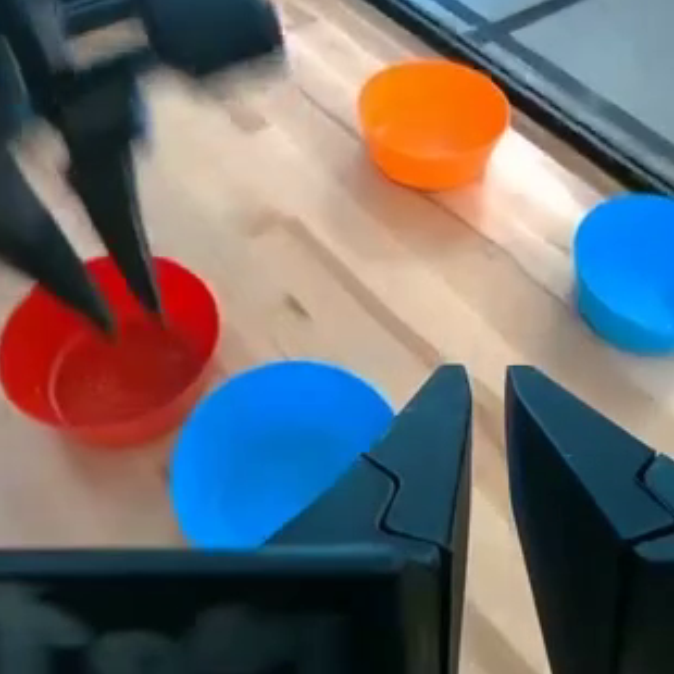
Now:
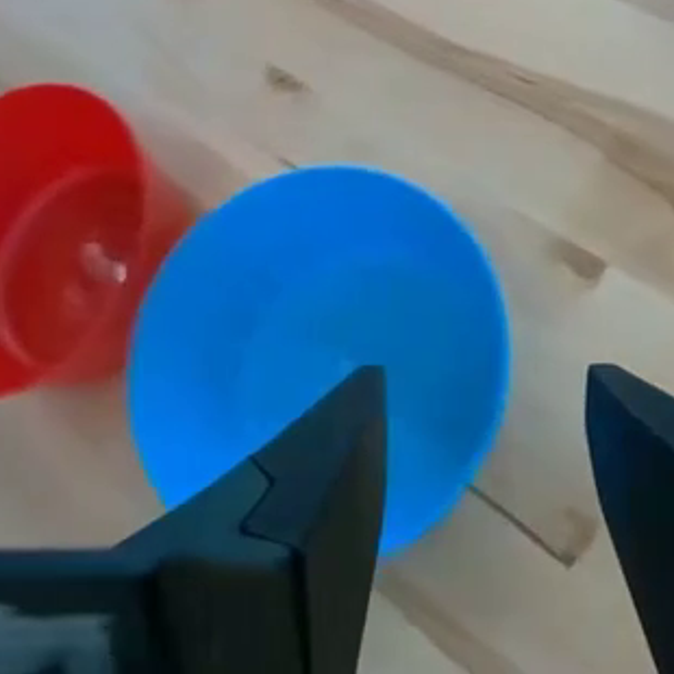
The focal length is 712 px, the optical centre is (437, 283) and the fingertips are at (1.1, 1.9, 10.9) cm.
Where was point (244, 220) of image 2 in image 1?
[272, 380]
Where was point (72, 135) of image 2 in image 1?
[171, 291]
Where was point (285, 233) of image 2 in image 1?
[288, 396]
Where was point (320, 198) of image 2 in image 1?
[315, 383]
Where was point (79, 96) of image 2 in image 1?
[183, 271]
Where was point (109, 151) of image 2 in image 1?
[190, 308]
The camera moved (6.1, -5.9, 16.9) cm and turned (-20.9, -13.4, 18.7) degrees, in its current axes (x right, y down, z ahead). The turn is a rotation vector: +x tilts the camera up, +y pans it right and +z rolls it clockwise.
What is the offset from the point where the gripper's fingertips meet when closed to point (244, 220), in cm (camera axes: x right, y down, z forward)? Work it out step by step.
Same point in image 1: (272, 380)
Lens distortion: small
Without the rotation = (272, 380) rotated by (20.9, 13.4, -18.7) degrees = (436, 142)
Parallax in x = 436 - 244 = 192 px
Pixels from centre = 436 - 437 = -1 px
Depth = (focal length × move right - pixels from centre × move ahead) / parallax = (712 × 6.1 - (-1) × 16.9) / 192 = (4343.2 - (-16.9)) / 192 = 4360.1 / 192 = 22.7 cm
Right of the camera = (x - centre x) × depth / focal length = (244 - 437) × 22.7 / 712 = -6.2 cm
Down from the camera = (y - centre y) × depth / focal length = (220 - 283) × 22.7 / 712 = -2.0 cm
From the fingertips = (right, down, depth) - fingertips = (-6.2, -2.0, 22.7) - (1.1, 1.9, 10.9) = (-7.3, -3.9, 11.8) cm
If I closed now, would that point be between the fingertips? no
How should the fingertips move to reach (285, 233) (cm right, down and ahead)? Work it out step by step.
Same point in image 1: (288, 396)
Lens distortion: small
Without the rotation = (288, 396) rotated by (20.9, 13.4, -18.7) degrees = (456, 151)
Parallax in x = 456 - 285 = 171 px
Pixels from centre = 456 - 437 = 19 px
Depth = (focal length × move right - pixels from centre × move ahead) / parallax = (712 × 6.1 - 19 × 16.9) / 171 = (4343.2 - 321.1) / 171 = 4022.1 / 171 = 23.5 cm
Right of the camera = (x - centre x) × depth / focal length = (285 - 437) × 23.5 / 712 = -5.0 cm
Down from the camera = (y - centre y) × depth / focal length = (233 - 283) × 23.5 / 712 = -1.7 cm
From the fingertips = (right, down, depth) - fingertips = (-5.0, -1.7, 23.5) - (1.1, 1.9, 10.9) = (-6.1, -3.6, 12.6) cm
If I closed now, would that point be between the fingertips? no
